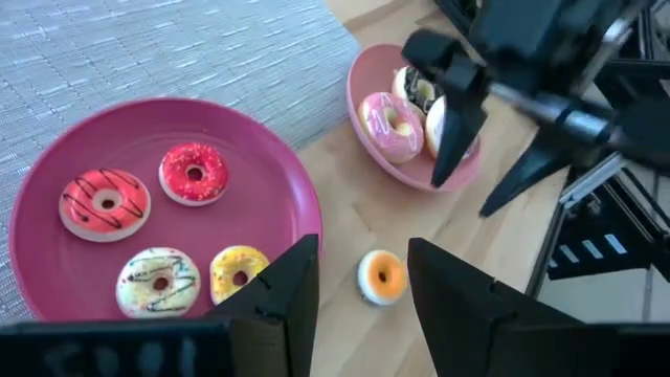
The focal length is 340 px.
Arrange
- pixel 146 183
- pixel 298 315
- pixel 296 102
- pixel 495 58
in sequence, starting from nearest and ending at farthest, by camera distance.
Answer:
pixel 298 315
pixel 495 58
pixel 146 183
pixel 296 102

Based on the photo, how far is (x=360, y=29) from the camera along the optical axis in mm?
468

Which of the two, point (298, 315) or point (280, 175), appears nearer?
point (298, 315)

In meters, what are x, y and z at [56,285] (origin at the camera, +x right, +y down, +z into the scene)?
(-0.172, 0.057, 0.204)

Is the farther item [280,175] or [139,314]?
[280,175]

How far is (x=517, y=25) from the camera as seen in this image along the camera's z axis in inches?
6.96

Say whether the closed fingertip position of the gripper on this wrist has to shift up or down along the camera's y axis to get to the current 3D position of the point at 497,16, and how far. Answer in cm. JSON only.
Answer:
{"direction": "up", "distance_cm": 11.4}

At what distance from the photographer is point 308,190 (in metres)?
0.304

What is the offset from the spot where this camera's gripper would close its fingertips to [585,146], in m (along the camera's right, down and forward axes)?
(0.138, -0.047, 0.091)

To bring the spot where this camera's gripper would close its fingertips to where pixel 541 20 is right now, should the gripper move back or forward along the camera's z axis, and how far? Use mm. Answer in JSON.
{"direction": "forward", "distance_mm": 61}

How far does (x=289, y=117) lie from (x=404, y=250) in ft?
0.633

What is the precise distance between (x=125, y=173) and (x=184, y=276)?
3.34 inches

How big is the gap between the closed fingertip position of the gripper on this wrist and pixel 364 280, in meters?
0.212

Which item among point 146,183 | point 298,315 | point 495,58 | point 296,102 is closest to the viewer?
point 298,315

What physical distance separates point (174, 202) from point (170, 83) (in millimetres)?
119

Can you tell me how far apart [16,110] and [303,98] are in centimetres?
24.5

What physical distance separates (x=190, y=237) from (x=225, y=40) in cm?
21.8

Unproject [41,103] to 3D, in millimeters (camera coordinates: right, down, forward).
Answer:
(-223, -67, 252)

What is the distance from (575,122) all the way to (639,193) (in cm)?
56.4

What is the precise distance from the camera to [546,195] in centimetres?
54.3

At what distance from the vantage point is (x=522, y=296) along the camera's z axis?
0.069 m

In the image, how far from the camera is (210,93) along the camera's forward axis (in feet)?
1.077

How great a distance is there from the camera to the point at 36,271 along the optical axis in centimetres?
20.0

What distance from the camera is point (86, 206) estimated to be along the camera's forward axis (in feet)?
0.714

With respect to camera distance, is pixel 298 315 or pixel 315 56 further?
pixel 315 56

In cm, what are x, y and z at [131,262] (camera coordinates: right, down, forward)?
(-14.0, 4.7, 22.8)

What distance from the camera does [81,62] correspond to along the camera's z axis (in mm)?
276
